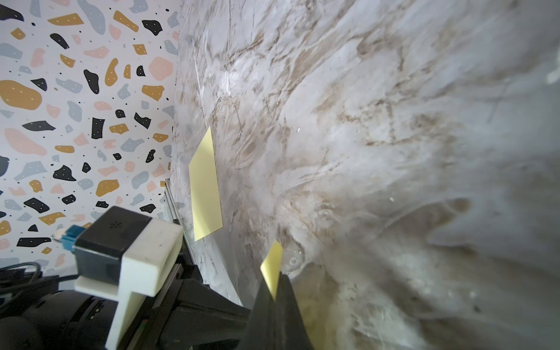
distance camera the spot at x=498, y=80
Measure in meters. 0.067 meters
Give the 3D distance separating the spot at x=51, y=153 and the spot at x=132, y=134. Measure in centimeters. 17.7 centimeters
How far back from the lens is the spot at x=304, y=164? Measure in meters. 0.140 meters
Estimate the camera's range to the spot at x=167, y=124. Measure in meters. 0.604 meters
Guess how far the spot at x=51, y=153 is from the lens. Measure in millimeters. 490 millimeters
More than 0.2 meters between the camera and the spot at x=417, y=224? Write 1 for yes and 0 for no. 0
